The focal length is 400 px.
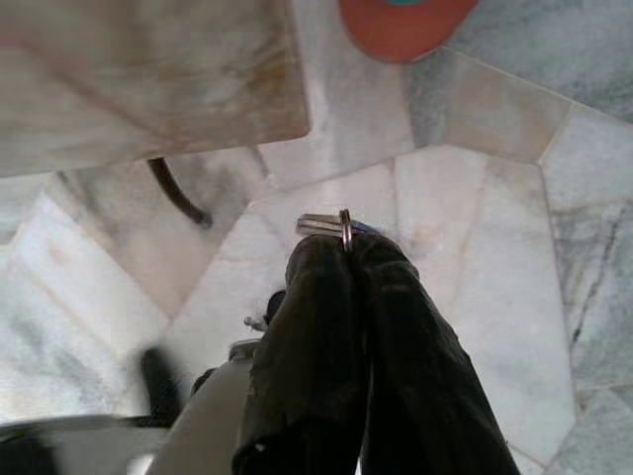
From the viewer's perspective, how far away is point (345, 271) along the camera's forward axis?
76 mm

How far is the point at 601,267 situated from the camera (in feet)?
2.12

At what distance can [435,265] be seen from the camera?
0.66 m

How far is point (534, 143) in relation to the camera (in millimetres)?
650

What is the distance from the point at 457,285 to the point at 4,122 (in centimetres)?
61.4

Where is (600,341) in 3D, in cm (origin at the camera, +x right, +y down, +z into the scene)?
(46.5, 17.8, 64.4)

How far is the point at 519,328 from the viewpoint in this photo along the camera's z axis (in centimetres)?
65.1

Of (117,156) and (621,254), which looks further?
(621,254)

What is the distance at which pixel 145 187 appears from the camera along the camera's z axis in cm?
67.9

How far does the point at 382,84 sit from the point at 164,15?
51.9 centimetres

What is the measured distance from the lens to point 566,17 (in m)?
0.65

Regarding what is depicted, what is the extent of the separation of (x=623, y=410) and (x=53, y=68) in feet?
2.82

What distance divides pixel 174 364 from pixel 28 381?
26.4 cm

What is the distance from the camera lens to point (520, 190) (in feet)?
2.14

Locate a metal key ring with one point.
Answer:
[345, 228]

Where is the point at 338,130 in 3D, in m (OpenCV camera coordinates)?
(0.038, -0.171, 0.665)

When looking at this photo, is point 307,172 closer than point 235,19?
No
